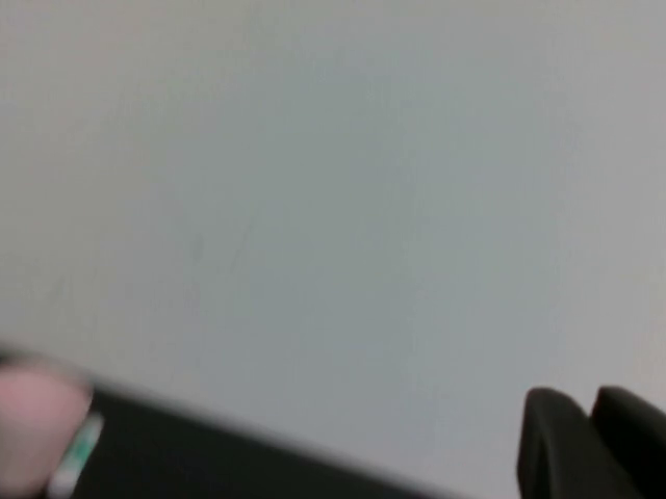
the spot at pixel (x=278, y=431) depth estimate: 28.0 inches.
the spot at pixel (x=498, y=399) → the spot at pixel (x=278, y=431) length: 9.6 inches.
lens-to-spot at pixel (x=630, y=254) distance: 24.2 inches.
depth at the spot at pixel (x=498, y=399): 26.5 inches.
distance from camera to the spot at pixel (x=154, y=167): 24.9 inches.
